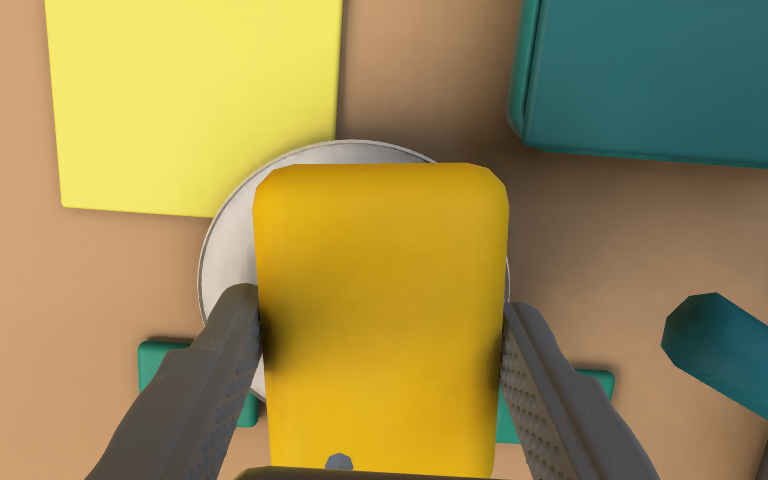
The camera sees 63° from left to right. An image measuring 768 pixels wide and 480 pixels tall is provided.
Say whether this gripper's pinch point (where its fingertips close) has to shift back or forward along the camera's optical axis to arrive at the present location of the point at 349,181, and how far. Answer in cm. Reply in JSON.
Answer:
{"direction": "back", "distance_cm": 3.0}

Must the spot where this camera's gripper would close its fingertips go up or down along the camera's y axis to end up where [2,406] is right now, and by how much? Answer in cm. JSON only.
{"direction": "down", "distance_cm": 3.6}

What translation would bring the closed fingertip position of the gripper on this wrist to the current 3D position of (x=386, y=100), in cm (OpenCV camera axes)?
(0.1, -6.3, 1.7)

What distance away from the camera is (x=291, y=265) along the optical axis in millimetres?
139

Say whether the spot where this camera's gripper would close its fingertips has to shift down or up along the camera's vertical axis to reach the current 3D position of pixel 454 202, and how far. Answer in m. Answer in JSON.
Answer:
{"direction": "up", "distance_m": 0.030}

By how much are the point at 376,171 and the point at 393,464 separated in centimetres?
7.3

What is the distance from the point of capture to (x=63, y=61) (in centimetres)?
17.6

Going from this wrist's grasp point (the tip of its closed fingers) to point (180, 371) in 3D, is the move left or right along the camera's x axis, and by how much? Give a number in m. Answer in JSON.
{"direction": "left", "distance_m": 0.038}

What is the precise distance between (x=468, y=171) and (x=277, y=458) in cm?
8.7

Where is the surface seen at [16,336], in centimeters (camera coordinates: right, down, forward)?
(-12.2, 3.2, 20.7)

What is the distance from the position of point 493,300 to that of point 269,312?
0.171 feet

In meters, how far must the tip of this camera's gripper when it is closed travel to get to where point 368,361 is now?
0.022

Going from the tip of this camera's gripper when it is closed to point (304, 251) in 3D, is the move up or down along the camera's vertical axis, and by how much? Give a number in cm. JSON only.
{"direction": "up", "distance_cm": 1.9}

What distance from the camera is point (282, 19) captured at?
6.81 inches

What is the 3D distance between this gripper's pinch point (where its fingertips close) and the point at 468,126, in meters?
0.065

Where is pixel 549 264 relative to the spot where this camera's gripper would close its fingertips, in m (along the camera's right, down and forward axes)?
(0.054, -0.014, 0.034)

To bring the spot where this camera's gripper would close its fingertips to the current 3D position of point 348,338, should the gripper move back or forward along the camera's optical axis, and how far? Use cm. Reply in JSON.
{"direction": "back", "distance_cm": 2.3}

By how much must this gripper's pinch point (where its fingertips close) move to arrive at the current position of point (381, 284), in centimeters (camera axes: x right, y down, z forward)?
(0.0, -1.2, -2.7)

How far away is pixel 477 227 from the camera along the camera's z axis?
5.39 inches

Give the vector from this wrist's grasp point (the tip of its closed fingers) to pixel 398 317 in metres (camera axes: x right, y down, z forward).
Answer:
(0.004, -0.004, -0.024)
